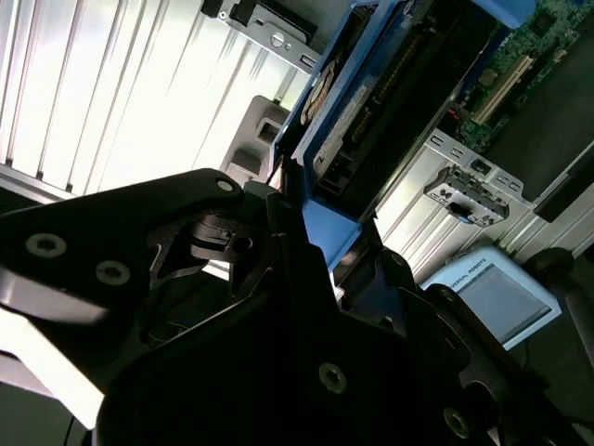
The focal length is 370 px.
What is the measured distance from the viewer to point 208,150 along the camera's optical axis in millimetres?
487

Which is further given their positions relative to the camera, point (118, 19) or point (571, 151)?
point (118, 19)

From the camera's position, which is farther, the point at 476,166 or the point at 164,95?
the point at 164,95

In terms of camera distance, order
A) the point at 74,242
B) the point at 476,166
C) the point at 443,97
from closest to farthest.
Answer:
the point at 74,242
the point at 443,97
the point at 476,166

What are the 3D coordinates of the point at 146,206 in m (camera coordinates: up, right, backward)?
(0.003, -0.035, -0.085)

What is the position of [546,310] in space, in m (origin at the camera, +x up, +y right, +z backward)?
(-0.147, 0.411, -0.597)

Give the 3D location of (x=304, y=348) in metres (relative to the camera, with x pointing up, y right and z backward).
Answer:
(-0.024, 0.002, -0.069)

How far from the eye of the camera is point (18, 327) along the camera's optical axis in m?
0.063

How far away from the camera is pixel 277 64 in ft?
1.425

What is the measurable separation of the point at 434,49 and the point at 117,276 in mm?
106

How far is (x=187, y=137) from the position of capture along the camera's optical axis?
47.7 centimetres

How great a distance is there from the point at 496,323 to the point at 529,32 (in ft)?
1.442

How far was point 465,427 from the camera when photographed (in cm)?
6.9

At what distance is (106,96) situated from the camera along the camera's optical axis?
1.474 ft

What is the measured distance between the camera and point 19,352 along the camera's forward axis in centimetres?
6.6

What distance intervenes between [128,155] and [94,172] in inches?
2.27

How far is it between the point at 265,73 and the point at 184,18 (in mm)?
107

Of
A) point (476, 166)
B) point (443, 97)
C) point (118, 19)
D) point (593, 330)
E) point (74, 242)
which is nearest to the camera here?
point (74, 242)

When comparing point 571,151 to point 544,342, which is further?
point 544,342

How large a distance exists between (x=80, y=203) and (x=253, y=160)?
1.347ft

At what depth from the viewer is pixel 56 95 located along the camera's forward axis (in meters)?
0.447

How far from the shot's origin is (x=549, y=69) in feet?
1.396

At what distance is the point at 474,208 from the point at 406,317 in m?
0.339
